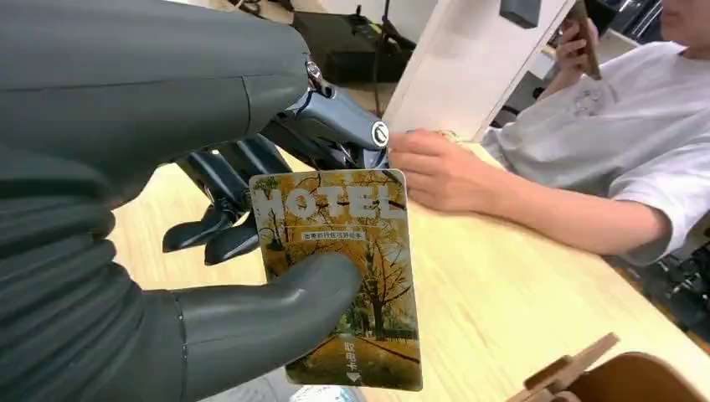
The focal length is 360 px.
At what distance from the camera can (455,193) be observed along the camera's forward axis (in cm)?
37.6

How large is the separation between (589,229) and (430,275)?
214 mm

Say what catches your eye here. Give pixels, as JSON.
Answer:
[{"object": "hotel card", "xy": [383, 280]}]

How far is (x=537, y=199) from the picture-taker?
39.4 centimetres

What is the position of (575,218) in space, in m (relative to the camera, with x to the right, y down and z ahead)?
(0.239, 0.017, 0.396)

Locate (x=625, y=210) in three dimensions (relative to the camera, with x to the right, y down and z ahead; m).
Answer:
(0.298, 0.009, 0.401)

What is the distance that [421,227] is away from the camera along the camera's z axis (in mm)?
364

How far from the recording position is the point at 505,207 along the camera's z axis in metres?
0.39

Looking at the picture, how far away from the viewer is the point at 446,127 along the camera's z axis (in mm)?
482

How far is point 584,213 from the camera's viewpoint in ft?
1.30

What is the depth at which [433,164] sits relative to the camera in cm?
37.2

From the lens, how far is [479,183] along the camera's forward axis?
1.245 ft
